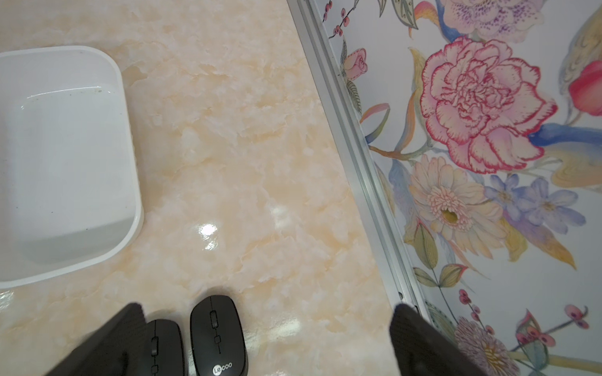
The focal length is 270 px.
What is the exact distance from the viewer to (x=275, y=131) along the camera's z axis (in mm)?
413

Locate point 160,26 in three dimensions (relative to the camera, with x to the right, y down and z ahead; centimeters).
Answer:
(-23.0, -24.6, 39.3)

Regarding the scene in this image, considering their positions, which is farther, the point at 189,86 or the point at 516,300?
the point at 189,86

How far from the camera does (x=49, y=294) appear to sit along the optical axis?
273 mm

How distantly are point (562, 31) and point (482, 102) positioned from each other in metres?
0.08

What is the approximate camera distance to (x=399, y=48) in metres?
0.40

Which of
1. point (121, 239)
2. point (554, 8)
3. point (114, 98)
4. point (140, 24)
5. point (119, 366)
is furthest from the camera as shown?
point (140, 24)

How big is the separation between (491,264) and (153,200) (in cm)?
43.2

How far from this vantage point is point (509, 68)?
11.57 inches

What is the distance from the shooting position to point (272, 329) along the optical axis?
1.129 ft

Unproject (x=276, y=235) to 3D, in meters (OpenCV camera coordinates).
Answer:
(-0.037, 0.060, 0.375)

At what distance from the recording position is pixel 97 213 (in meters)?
0.30

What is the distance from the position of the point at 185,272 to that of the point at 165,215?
0.07 meters

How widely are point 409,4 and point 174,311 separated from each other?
0.48 m

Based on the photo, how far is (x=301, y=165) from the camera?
41.2cm

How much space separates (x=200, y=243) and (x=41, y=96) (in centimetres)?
28.3

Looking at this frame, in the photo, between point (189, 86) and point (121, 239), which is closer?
point (121, 239)

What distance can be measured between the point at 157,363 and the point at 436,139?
0.42m

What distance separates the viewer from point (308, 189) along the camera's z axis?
1.335ft

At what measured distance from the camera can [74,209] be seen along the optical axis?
0.975 ft

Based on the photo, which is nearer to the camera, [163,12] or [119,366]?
[119,366]

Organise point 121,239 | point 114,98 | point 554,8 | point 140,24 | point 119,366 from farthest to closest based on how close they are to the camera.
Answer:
point 140,24
point 114,98
point 121,239
point 554,8
point 119,366

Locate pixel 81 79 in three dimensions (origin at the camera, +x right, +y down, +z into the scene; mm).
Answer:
(-298, -138, 317)
